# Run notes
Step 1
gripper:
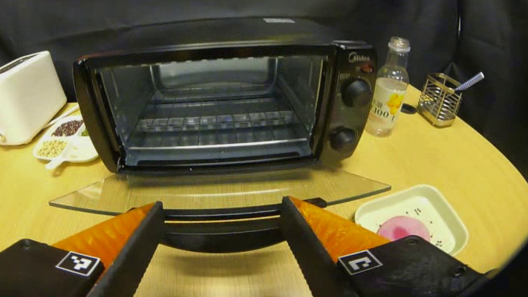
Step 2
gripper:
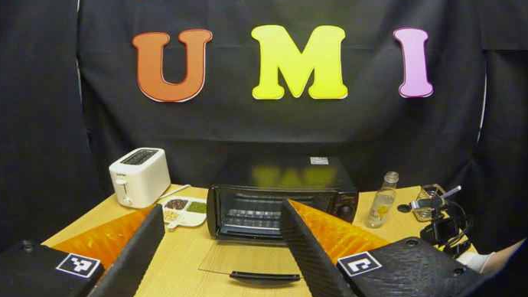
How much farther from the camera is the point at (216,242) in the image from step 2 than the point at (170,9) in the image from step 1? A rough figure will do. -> 14 centimeters
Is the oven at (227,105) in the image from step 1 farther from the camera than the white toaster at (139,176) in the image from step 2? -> no
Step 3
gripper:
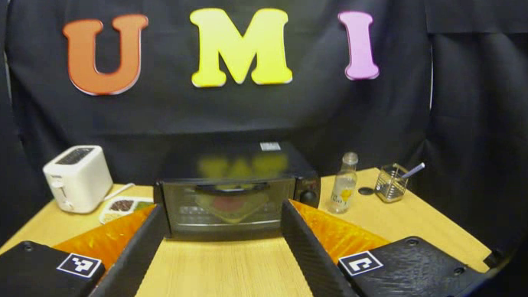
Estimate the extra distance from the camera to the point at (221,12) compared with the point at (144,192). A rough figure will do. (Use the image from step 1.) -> ~19 centimeters
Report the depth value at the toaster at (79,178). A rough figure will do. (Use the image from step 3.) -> ~47 centimeters
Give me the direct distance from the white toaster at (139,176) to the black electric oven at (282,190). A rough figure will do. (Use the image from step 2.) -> ~39 centimeters
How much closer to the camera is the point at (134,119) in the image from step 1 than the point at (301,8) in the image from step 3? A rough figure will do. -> 41 centimeters
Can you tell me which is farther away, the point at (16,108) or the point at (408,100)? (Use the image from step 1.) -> the point at (408,100)
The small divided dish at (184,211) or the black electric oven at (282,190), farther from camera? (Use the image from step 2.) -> the small divided dish
